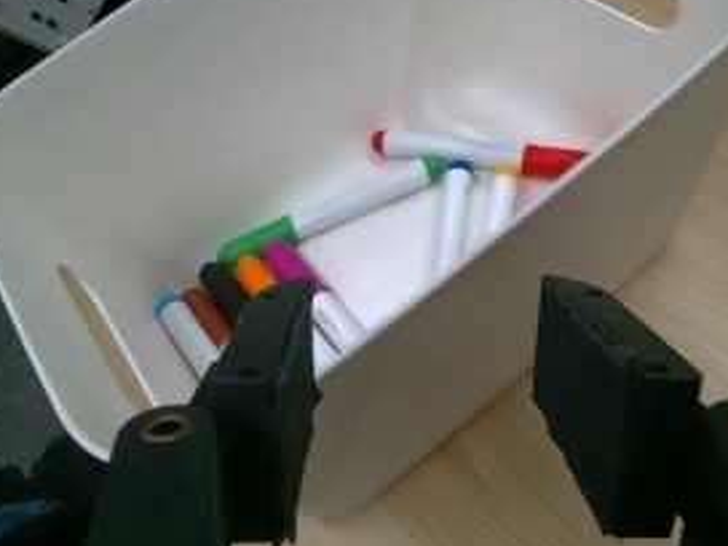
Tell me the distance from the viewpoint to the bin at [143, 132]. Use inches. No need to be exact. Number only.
10
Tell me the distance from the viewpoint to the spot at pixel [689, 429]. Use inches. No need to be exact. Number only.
3
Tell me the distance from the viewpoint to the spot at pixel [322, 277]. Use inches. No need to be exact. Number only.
12
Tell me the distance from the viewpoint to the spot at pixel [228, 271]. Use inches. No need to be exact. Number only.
12
